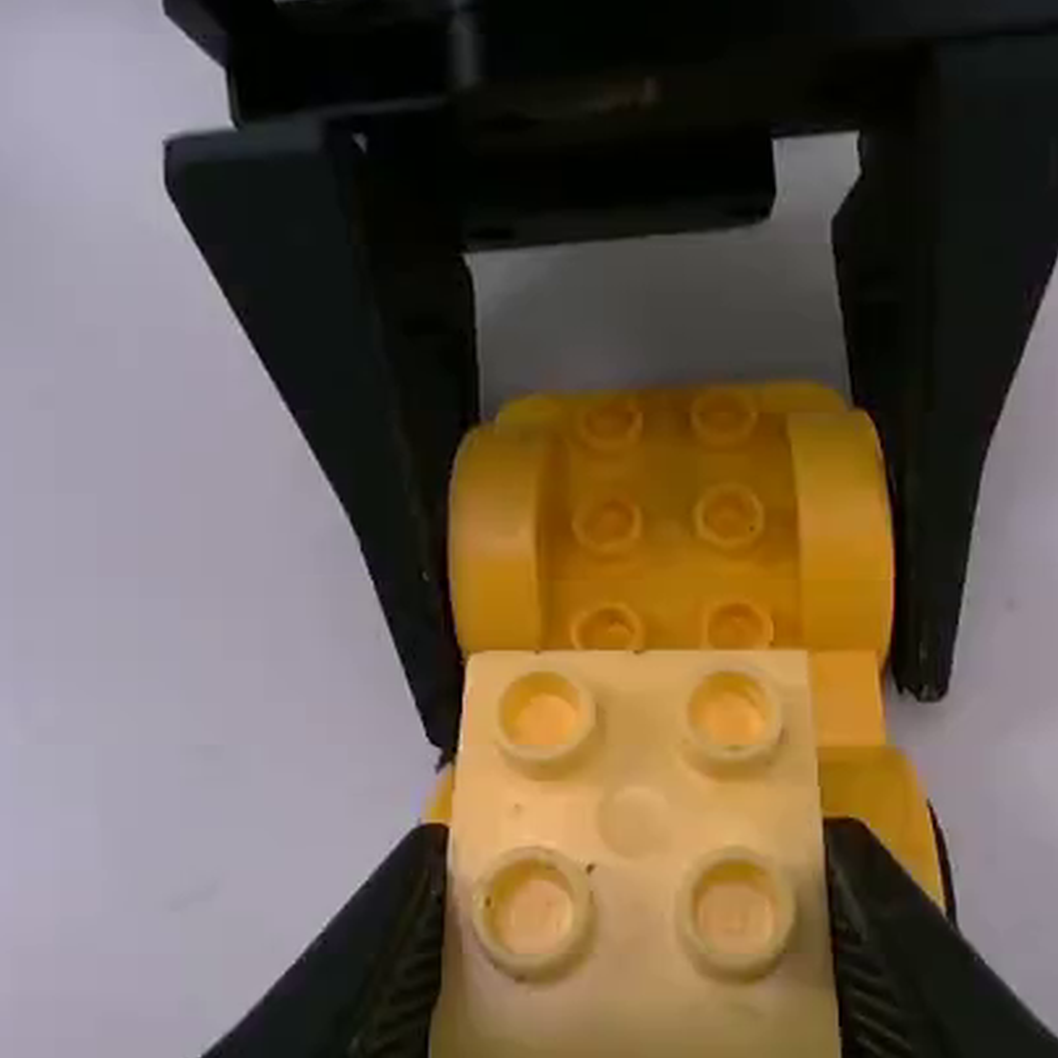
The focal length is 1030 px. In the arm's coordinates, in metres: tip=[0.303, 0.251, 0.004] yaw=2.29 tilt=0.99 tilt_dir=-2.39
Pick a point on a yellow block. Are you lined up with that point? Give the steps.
Yellow block: pixel (636, 952)
Spot straight below the gripper: (650, 881)
Error right in the image ≈ 0.000 m
Error up in the image ≈ -0.008 m
Image right, in the arm's axes = (cos(yaw), sin(yaw)) = (cos(2.29), sin(2.29)) = (-0.659, 0.752)
Image up, in the arm's axes = (-sin(yaw), cos(yaw)) = (-0.752, -0.659)
Move = error right * image right + error up * image up = 0.000 * (-0.659, 0.752) + (-0.008) * (-0.752, -0.659) = (0.006, 0.005) m
Goal = tip + move = (0.303, 0.251) + (0.006, 0.005) = (0.309, 0.256) m
Length of the move = sqrt(0.006^2 + 0.005^2) = 0.008 m
Lined up (within 0.02 m)? 0.008 < 0.02, so yes
